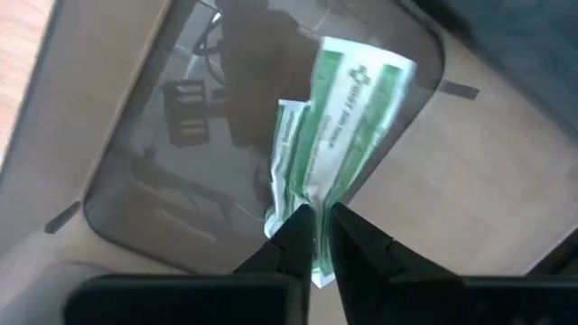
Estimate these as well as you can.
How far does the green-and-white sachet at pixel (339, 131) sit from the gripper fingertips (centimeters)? 3 centimeters.
